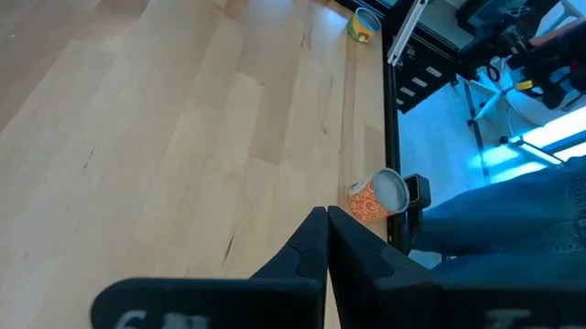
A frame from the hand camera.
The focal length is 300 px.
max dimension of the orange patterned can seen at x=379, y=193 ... 8.4 centimeters.
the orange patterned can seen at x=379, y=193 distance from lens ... 39.8 centimeters.
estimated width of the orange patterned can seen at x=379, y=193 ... 5.9 centimeters.
